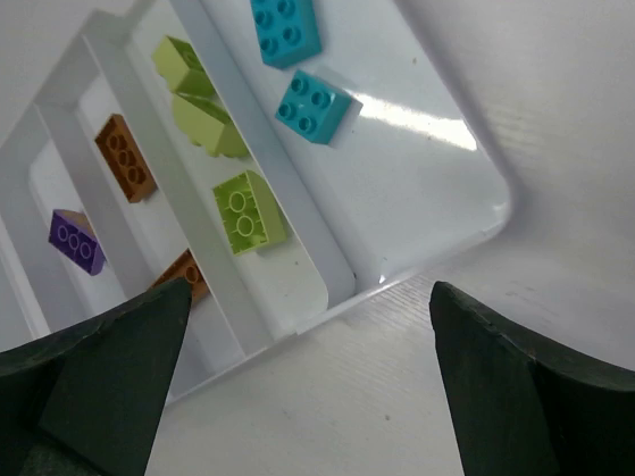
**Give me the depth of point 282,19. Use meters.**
0.253 m.

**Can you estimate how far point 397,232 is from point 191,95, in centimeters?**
15.9 cm.

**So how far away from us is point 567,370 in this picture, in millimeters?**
75 mm.

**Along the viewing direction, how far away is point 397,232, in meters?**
0.254 m.

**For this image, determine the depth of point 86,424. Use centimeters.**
9.0 cm.

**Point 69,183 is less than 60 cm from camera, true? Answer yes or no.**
Yes.

